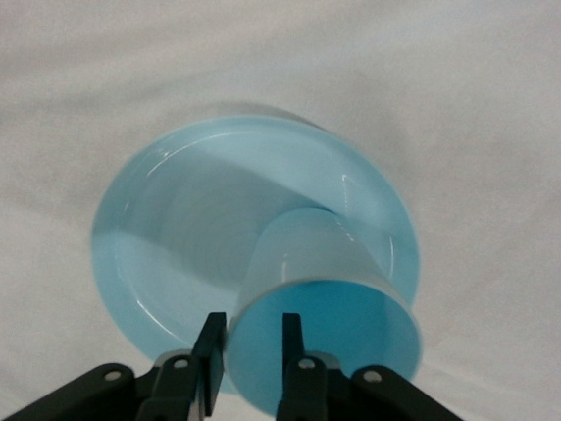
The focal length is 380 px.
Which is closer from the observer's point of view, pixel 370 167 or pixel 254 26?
pixel 254 26

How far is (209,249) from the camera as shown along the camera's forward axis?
0.23 m

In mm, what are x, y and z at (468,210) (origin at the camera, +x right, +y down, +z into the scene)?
(106, 0, 214)

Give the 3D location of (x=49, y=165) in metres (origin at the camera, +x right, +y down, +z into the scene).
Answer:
(-0.130, -0.025, 0.211)

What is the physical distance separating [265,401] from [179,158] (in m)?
0.13

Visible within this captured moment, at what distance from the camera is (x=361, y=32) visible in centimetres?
17.9

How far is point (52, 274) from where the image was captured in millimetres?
241

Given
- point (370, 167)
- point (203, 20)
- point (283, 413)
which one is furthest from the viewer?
point (370, 167)

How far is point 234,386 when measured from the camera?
0.15 metres

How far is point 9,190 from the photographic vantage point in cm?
21.8

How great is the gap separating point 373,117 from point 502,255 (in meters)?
0.12

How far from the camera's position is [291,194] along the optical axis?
0.690 feet

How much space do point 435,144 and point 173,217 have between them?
5.89 inches

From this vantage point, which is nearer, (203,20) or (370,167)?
(203,20)

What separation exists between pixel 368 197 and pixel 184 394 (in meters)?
0.14

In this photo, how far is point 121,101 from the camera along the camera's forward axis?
0.20 m

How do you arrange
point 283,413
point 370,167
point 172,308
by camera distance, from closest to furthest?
1. point 283,413
2. point 370,167
3. point 172,308

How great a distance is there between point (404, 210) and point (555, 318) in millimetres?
130

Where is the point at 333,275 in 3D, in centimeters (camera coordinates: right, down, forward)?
(1.8, 2.2, 13.1)

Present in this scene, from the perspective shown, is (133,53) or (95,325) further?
(95,325)

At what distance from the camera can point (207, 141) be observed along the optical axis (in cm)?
20.0

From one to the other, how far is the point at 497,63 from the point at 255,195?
0.14 metres

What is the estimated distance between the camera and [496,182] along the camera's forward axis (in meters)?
0.21
